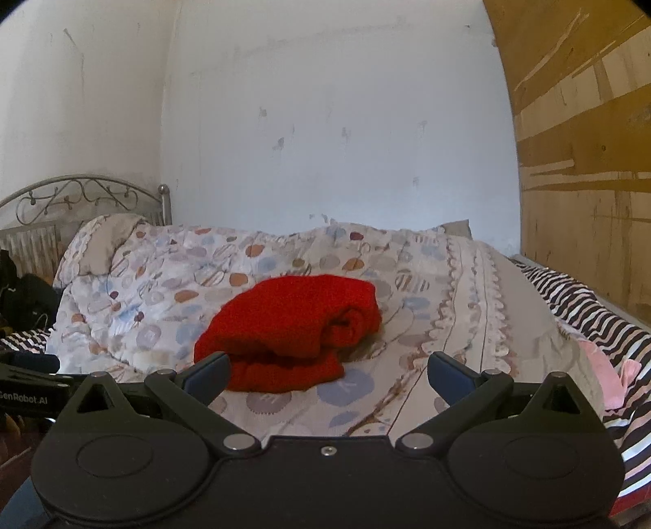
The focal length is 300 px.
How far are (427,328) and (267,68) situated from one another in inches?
73.25

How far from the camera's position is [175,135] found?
1818mm

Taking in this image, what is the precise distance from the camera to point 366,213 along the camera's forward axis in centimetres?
167.1

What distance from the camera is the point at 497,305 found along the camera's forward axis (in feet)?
1.745

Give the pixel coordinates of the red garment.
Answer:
(289, 333)

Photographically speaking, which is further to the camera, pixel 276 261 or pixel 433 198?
pixel 433 198

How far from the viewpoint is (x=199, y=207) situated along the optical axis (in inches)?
75.33

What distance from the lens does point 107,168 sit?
1414mm

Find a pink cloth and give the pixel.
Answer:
[606, 374]

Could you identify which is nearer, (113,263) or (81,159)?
(113,263)

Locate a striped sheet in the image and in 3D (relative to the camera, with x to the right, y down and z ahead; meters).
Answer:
[589, 309], at (0.558, 0.060, 0.473)

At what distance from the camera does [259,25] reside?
1471 millimetres

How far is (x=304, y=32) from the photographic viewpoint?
1.436m

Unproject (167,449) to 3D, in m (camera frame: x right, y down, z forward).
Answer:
(-0.032, 0.033, 0.048)

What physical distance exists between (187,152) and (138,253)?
1.241 metres

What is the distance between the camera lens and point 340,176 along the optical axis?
1652 mm

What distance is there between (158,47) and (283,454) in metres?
2.757

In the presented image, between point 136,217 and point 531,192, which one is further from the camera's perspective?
point 531,192

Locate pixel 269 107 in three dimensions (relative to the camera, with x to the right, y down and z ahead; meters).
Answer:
(-0.369, -1.065, 1.630)

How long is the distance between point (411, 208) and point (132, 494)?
1.699m
